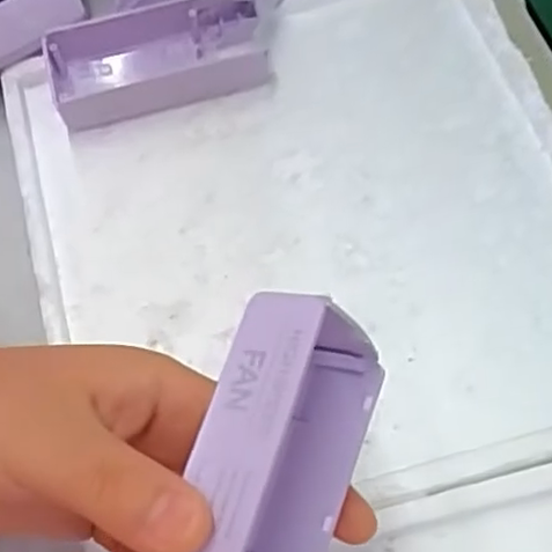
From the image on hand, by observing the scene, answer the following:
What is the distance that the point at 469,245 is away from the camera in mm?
336

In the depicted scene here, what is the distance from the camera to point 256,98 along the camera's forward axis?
389mm

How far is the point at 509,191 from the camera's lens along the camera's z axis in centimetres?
35.0

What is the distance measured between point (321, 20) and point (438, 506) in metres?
0.266

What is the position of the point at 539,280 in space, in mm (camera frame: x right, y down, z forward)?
(113, 3, 325)

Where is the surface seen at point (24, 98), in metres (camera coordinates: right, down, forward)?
(-0.133, -0.093, 0.395)

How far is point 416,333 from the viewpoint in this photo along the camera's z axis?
31.5 cm

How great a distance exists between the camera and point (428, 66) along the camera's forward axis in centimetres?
39.0

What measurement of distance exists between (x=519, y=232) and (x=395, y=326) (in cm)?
7.3

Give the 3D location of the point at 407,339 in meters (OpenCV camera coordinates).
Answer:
(0.055, 0.028, 0.314)

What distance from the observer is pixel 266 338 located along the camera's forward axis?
0.184 m

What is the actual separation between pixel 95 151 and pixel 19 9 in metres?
0.083

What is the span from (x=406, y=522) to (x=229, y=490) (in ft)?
0.410

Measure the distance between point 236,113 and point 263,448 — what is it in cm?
24.9

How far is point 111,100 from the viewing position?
14.65 inches

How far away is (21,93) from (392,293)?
0.735 feet

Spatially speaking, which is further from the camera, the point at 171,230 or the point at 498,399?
the point at 171,230

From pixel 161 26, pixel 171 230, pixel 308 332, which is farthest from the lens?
pixel 161 26

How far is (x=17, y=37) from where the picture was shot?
1.275 feet

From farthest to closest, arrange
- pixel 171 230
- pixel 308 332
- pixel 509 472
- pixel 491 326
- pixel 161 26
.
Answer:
pixel 161 26
pixel 171 230
pixel 491 326
pixel 509 472
pixel 308 332

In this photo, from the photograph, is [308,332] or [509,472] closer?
[308,332]

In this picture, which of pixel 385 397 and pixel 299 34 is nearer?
pixel 385 397

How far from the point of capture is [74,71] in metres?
0.395
